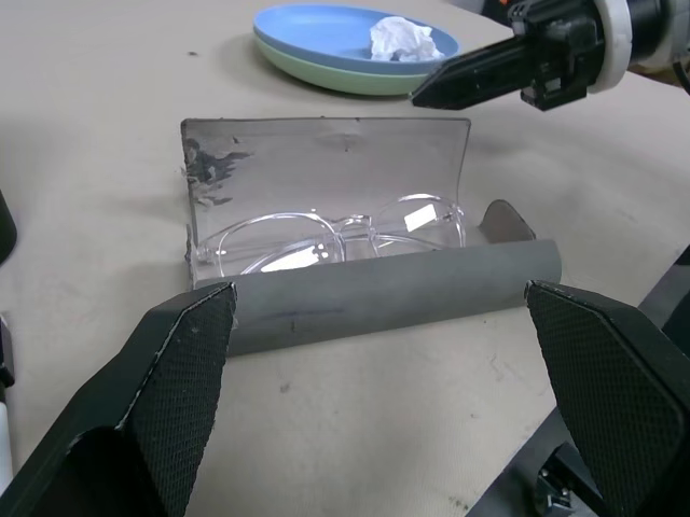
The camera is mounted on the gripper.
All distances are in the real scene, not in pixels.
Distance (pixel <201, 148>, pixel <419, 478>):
0.160 m.
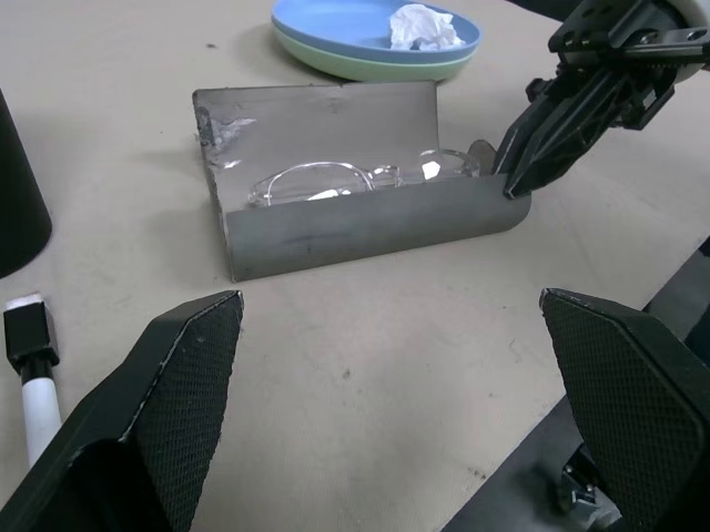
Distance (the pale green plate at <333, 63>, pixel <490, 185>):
0.189 m.
